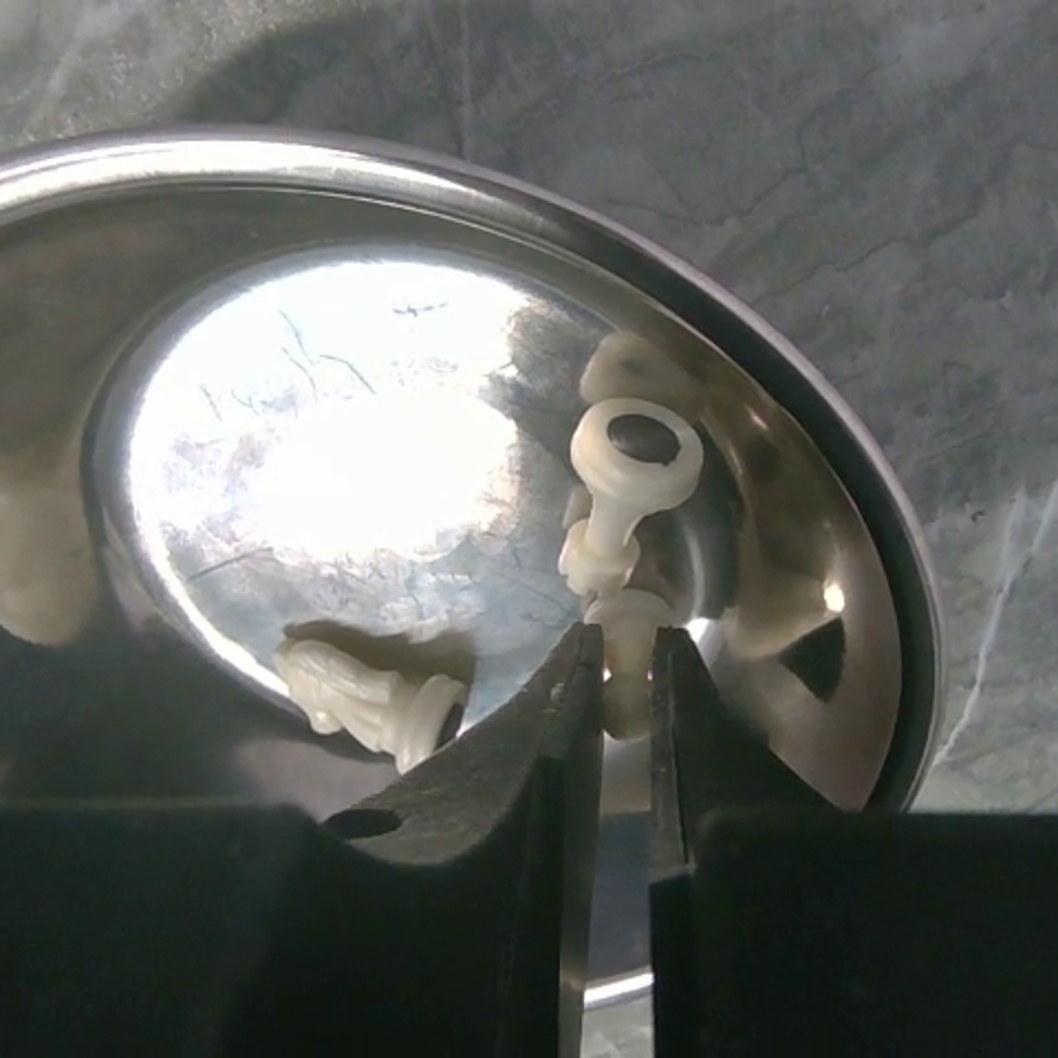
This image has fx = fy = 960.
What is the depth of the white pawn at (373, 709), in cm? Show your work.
True size ≈ 2.7 cm
Endpoints: (287, 686), (443, 729)
Size in pixels = sqrt((443 - 287)^2 + (729 - 686)^2) = 162 px
Distance = focal length * true size / size in pixels = 960 * 2.7 / 162 = 16.0 cm
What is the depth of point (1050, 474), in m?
0.143
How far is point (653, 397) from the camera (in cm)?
13.1
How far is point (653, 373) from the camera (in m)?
0.130
